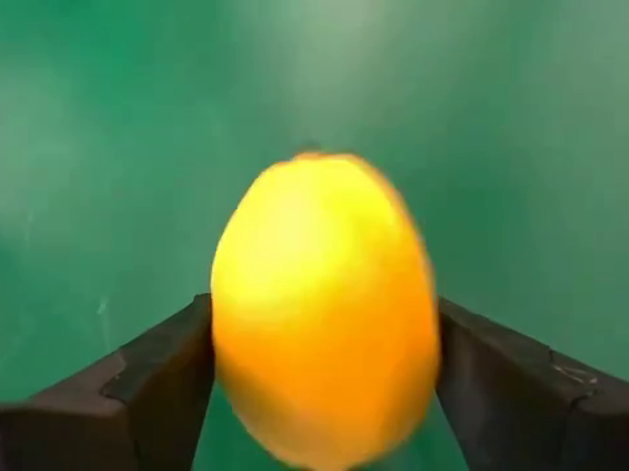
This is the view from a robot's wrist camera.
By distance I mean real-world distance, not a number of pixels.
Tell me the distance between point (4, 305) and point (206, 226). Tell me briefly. About 2.5 in.
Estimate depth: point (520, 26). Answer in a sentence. It's 6.8 in away.
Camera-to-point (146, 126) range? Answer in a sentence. It's roughly 5.8 in from the lens.
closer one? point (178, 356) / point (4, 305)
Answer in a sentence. Pretty sure it's point (178, 356).
